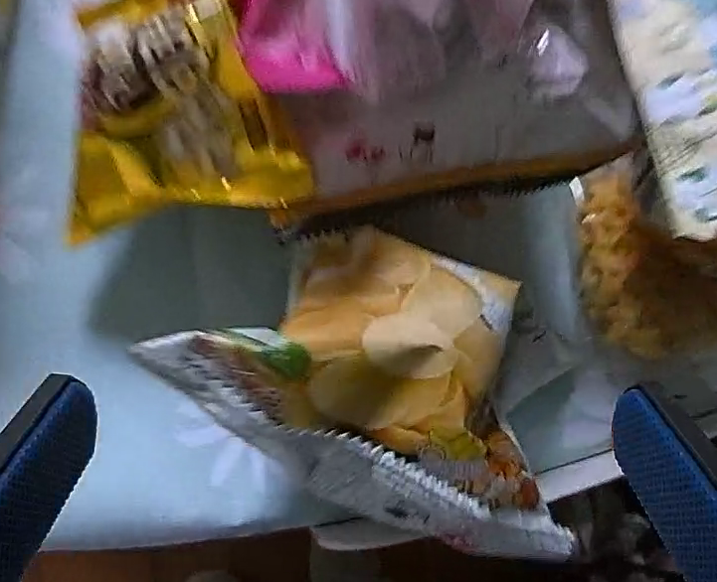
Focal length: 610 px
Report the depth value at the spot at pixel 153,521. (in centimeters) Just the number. 21.7
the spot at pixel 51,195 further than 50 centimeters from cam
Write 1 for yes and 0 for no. 0
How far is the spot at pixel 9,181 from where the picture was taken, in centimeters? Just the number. 23.4
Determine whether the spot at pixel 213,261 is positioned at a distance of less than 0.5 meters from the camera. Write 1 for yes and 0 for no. 1
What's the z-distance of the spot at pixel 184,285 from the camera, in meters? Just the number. 0.241
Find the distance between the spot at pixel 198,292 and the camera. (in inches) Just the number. 9.5
